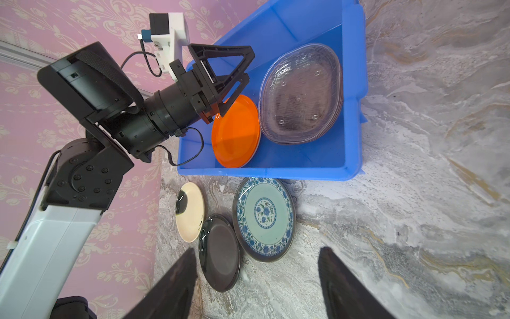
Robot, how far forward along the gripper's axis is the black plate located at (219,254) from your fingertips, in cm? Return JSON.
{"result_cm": 21.2}

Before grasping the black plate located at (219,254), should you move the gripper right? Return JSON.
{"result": false}

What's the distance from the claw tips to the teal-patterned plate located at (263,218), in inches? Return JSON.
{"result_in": 10.3}

